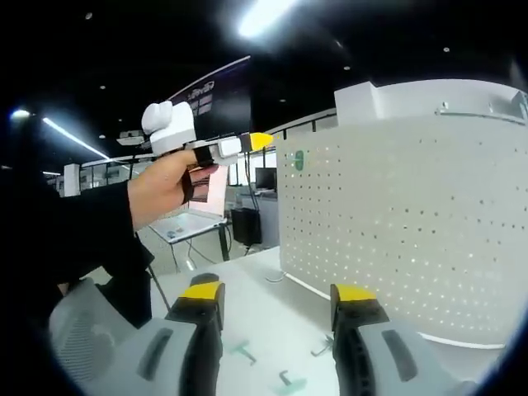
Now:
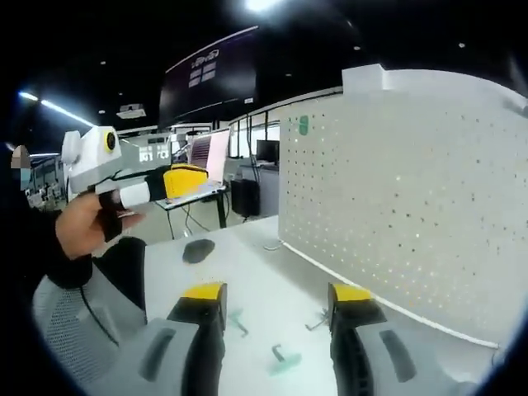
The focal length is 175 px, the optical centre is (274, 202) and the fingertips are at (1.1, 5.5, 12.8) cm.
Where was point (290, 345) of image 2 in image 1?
[296, 370]
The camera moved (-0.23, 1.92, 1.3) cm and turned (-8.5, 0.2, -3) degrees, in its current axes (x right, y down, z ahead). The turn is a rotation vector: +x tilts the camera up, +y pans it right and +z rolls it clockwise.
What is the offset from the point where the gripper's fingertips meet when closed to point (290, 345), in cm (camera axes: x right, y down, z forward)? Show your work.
In image 1: (296, 370)
Lens distortion: too large to triangulate
Depth by eye: about 19.1 cm
Right of the camera: about 2.3 cm
Down from the camera: about 20.9 cm
Offset = (right, down, depth) - fingertips = (2.3, 20.9, 19.1) - (1.1, 5.5, 12.8) = (1.2, 15.4, 6.3) cm
Between the fingers? no
